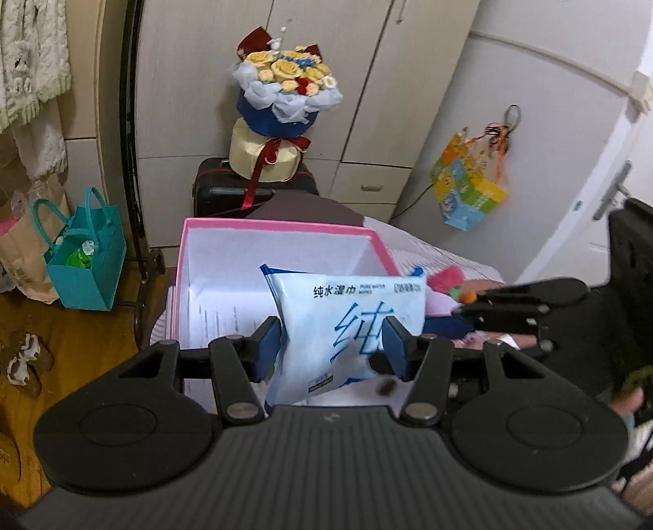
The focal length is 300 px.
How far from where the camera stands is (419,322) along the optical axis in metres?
0.188

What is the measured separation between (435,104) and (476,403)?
1201 mm

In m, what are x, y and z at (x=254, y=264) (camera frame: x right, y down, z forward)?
(-0.082, 0.014, 0.329)

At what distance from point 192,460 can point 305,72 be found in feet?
2.317

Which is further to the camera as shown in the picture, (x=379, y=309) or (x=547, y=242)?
(x=547, y=242)

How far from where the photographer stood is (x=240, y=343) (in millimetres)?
108

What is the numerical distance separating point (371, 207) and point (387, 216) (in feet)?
0.396

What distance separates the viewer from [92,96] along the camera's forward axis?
0.653 m

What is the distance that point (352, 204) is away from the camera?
1267 millimetres

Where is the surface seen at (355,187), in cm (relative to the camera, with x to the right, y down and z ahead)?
(10.4, -25.6, 120.7)

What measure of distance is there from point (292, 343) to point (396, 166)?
116.0 centimetres

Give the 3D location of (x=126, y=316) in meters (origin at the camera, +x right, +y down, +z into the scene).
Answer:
(-0.727, 0.235, 0.901)

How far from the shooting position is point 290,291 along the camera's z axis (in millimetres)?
141

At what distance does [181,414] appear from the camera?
5.3 centimetres

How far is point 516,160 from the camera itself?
0.768 meters

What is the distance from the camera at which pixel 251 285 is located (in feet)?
1.145

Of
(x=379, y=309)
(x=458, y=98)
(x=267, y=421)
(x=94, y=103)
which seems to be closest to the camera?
(x=267, y=421)

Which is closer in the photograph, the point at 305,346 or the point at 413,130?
the point at 305,346

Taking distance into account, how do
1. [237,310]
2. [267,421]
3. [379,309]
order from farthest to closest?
[237,310]
[379,309]
[267,421]

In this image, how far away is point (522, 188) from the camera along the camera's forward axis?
2.478 feet

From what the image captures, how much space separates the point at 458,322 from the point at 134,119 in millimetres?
992

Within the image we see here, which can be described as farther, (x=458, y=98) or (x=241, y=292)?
(x=458, y=98)

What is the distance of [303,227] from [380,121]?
2.819ft
